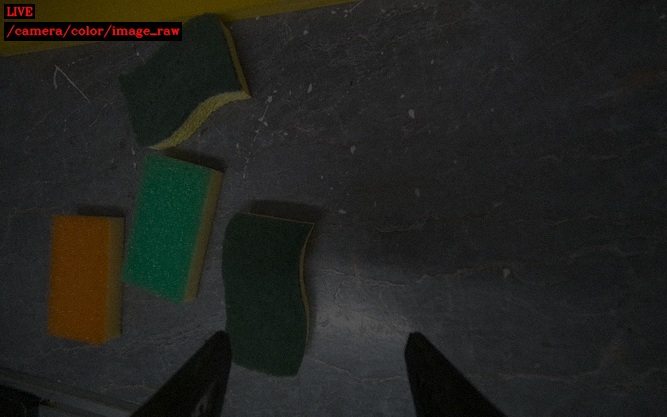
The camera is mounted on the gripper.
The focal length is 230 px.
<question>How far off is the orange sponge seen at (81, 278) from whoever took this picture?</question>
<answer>23.1 centimetres, roughly.</answer>
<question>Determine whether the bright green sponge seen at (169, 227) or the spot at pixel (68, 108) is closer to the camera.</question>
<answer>Should be the bright green sponge seen at (169, 227).</answer>
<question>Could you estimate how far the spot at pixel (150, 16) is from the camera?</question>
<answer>It's about 22.3 centimetres away.</answer>
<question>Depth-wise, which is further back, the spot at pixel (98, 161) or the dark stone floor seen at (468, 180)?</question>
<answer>That's the spot at pixel (98, 161).</answer>
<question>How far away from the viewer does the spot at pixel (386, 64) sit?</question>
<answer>Approximately 18.4 centimetres.</answer>
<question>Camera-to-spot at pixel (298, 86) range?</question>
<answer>20.1 centimetres or so.</answer>
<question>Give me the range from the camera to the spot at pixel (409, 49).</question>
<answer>Around 18.1 centimetres.</answer>
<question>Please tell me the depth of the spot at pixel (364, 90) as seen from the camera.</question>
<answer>It's 18.8 centimetres away.</answer>
